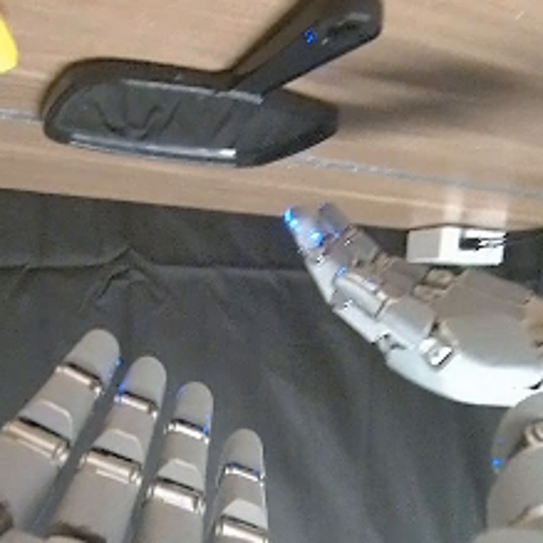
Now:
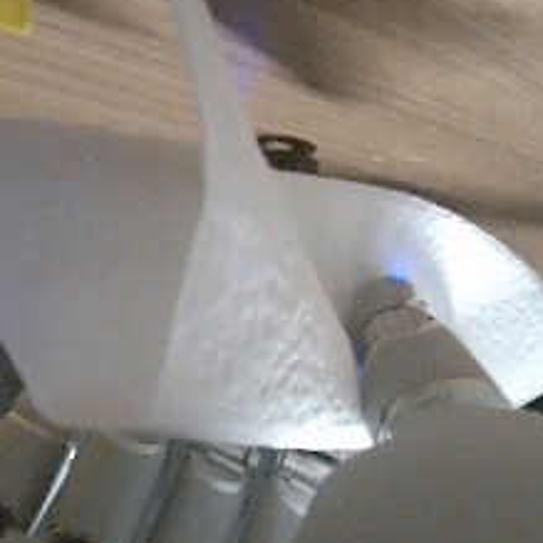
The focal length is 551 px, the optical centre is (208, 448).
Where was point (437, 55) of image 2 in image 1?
out of view
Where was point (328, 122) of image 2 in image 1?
out of view
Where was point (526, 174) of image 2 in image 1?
out of view
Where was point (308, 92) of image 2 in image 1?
out of view
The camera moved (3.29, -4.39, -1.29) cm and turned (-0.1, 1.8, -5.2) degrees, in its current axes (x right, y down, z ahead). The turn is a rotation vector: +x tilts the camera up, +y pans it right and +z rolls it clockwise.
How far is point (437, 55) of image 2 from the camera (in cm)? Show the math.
Match in image 1: out of view, so can't triangulate
Depth by eye ≈ 14.8 cm
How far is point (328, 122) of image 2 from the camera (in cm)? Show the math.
Match in image 1: out of view, so can't triangulate
Depth by eye ≈ 20.8 cm
